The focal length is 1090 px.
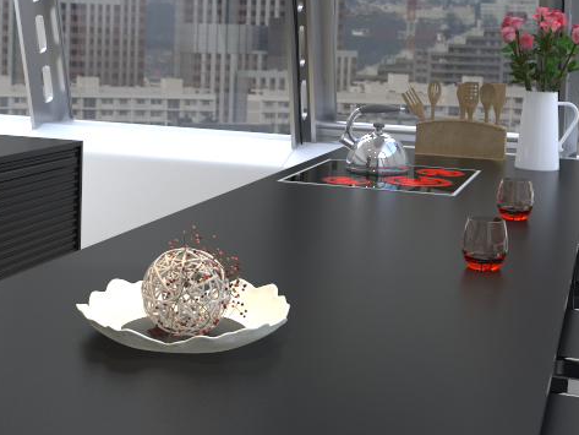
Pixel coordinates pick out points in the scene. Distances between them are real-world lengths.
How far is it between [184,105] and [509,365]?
4.62 metres

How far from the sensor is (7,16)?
6.19 meters

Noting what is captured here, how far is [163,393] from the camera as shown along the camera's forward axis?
1.47 meters

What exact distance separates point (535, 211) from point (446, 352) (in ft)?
4.73

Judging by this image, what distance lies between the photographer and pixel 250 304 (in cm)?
186

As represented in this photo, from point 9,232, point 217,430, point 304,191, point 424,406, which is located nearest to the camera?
point 217,430

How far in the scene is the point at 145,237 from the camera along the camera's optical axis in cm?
249

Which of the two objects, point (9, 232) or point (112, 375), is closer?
point (112, 375)

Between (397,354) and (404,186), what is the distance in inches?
69.5

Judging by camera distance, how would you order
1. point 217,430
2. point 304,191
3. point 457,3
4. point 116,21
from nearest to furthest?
point 217,430, point 304,191, point 457,3, point 116,21

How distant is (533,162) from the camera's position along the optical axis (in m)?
3.94

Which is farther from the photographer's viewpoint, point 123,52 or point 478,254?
point 123,52

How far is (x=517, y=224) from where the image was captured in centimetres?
283

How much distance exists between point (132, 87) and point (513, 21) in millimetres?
2827

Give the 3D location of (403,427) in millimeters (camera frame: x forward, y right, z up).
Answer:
(1385, 143, -260)

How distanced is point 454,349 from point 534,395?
0.21 meters

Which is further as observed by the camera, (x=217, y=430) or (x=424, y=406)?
(x=424, y=406)

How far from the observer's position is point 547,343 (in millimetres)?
1771

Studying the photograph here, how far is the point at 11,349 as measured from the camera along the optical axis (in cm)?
163

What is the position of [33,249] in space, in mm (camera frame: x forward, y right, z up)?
(4053, -947, -115)

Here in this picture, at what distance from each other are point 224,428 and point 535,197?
214cm

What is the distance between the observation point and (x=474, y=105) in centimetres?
424

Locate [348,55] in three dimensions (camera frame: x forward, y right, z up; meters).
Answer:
(5.67, 0.31, 0.85)
